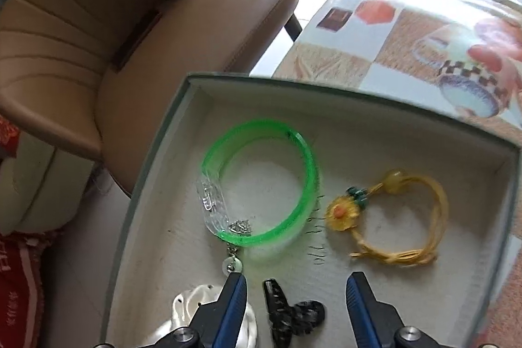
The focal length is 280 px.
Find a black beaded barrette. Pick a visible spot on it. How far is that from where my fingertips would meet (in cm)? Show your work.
Where the fingertips would meet: pixel (297, 288), depth ≈ 12.9 cm
Black beaded barrette: pixel (296, 320), depth ≈ 14.1 cm
Ahead = object depth − fingertip depth = 14.1 − 12.9 = 1.2 cm
Right of the fingertips ≈ -0.1 cm
Down from the fingertips ≈ 2.2 cm
Straight-line distance = √(ahead² + right² + down²) = √(1.2² + (-0.1)² + 2.2²) = 2.5 cm
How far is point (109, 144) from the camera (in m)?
0.452
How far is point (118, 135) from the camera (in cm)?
44.2
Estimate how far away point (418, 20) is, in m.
0.161
